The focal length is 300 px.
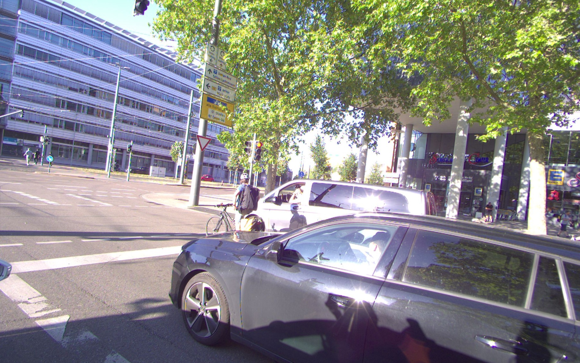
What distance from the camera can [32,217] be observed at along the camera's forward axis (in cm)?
740

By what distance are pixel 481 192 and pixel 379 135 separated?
15505 millimetres

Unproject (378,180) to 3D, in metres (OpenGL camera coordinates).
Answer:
(15.35, 1.52, -52.62)

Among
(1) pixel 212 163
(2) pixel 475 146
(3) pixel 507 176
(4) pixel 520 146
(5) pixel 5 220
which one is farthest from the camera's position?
(1) pixel 212 163

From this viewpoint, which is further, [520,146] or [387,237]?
[520,146]

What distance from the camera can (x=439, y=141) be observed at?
3952 cm

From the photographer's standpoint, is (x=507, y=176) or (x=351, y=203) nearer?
(x=351, y=203)

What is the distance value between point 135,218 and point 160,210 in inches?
110

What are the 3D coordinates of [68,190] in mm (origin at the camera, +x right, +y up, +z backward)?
(-11056, -34, -14780)

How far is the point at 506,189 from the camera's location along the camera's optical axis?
1299 inches

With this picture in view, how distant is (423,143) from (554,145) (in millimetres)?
14548

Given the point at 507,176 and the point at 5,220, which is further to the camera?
the point at 507,176

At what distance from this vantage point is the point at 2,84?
46.1m

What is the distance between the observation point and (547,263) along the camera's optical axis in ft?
5.51

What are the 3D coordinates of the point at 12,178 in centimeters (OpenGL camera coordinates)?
(-1555, 62, -1662)

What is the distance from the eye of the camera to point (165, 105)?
6499cm

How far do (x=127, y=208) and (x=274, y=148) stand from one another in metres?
8.67

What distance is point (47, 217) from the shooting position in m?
7.80

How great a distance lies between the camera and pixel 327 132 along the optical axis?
2163 cm

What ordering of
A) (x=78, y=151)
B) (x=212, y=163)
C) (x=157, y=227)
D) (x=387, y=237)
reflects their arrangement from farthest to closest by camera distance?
(x=212, y=163)
(x=78, y=151)
(x=157, y=227)
(x=387, y=237)

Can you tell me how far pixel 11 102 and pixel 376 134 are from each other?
183 ft

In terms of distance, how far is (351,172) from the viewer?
147 feet

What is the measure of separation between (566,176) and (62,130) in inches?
2782
